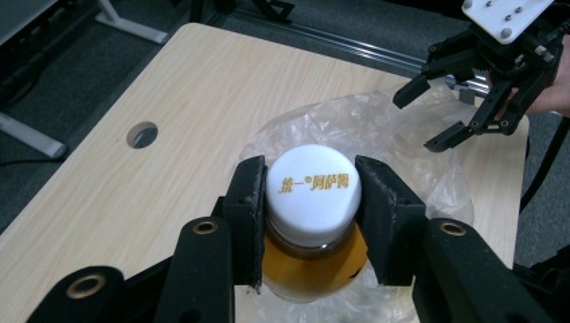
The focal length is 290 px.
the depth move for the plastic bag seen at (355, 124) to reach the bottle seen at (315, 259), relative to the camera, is closer
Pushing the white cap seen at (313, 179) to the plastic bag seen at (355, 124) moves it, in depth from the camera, farther
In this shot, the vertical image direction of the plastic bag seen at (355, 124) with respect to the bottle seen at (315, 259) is up.
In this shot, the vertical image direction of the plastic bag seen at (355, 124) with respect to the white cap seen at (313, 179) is up.
